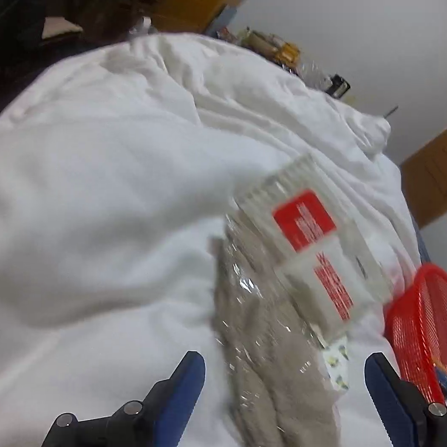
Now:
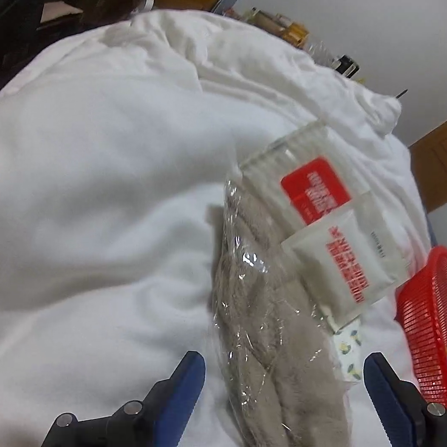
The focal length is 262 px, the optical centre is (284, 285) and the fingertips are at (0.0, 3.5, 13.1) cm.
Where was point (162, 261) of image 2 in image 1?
[171, 286]
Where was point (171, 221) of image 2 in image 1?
[178, 251]
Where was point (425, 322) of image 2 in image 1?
[413, 336]
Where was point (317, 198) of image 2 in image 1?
[306, 228]
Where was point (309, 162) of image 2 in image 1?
[298, 194]
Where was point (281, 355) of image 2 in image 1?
[276, 368]
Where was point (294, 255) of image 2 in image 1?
[286, 279]
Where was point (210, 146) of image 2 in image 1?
[210, 183]
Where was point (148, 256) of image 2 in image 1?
[158, 282]
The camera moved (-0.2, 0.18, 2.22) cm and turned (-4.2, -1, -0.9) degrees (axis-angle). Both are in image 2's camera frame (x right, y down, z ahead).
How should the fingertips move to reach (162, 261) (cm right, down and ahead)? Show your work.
In image 1: (171, 286)
Lens distortion: large, but it mostly cancels out here
Without the rotation = (171, 286) rotated by (4.2, 1, 0.9) degrees = (176, 265)
Disparity in x = 176 - 162 = 14 px
Pixels from centre = 176 - 284 = -108 px
Depth = (focal length × move right - pixels from centre × move ahead) / disparity = (262 × (-0.2) - (-108) × 2.22) / 14 = (-52.4 - (-239.76)) / 14 = 187.36 / 14 = 13.4 cm
Right of the camera ≈ -6.8 cm
Down from the camera ≈ -1.3 cm
Offset = (right, down, depth) - fingertips = (-6.8, -1.3, 13.4) - (0.0, 3.5, 13.1) = (-6.8, -4.8, 0.3) cm
Between the fingers? no
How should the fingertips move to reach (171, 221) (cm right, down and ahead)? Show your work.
In image 1: (178, 251)
Lens distortion: too large to triangulate
Depth ≈ 12.9 cm
Right of the camera ≈ -6.1 cm
Down from the camera ≈ -3.4 cm
Offset = (right, down, depth) - fingertips = (-6.1, -3.4, 12.9) - (0.0, 3.5, 13.1) = (-6.1, -6.9, -0.2) cm
Between the fingers? no
